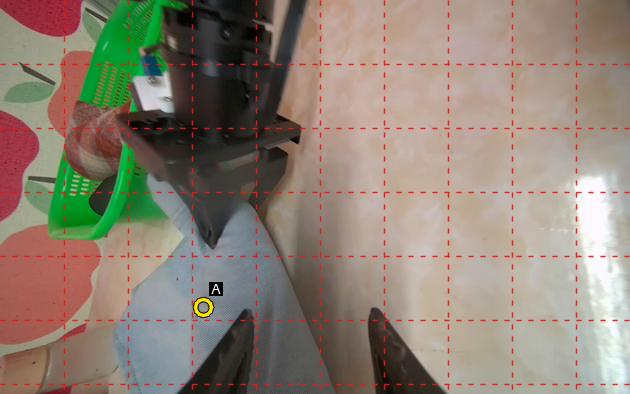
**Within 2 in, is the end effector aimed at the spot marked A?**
no

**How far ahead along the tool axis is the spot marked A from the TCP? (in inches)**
Estimated 1.2 in.

